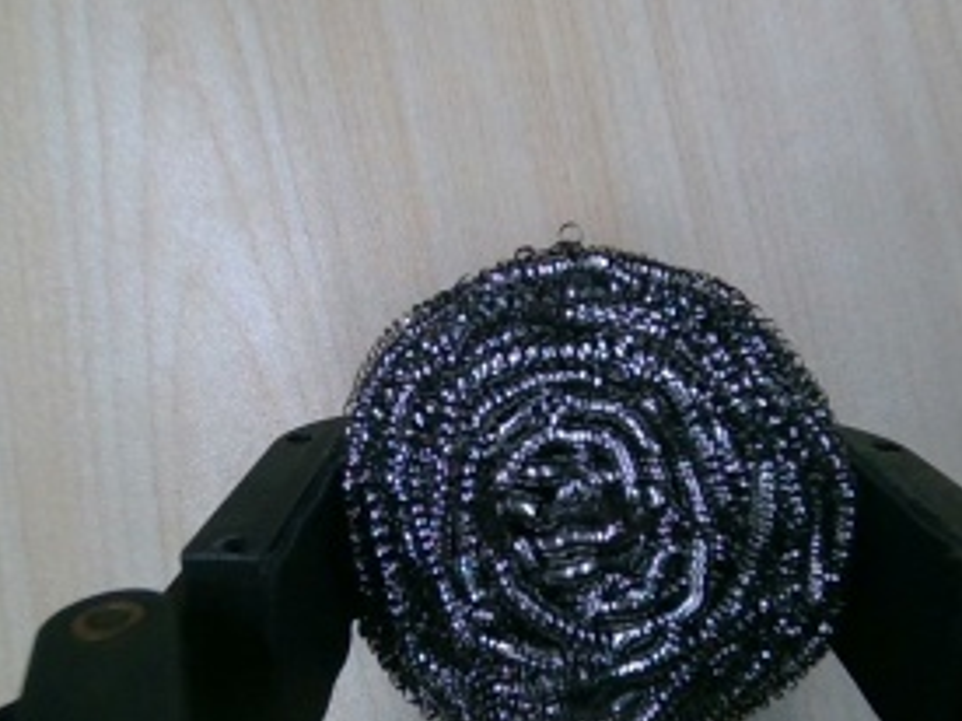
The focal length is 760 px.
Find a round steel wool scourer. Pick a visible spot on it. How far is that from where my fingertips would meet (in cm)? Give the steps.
Where the fingertips would meet: at (566, 457), depth ≈ 11.2 cm
Round steel wool scourer: at (596, 477), depth ≈ 6.5 cm
Ahead = object depth − fingertip depth = 6.5 − 11.2 = -4.7 cm
Right of the fingertips ≈ -0.1 cm
Down from the fingertips ≈ -0.1 cm
Distance = √(ahead² + right² + down²) = √((-4.7)² + (-0.1)² + (-0.1)²) = 4.7 cm
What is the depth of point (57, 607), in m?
0.118
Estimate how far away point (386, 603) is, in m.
0.070
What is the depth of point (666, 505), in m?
0.064
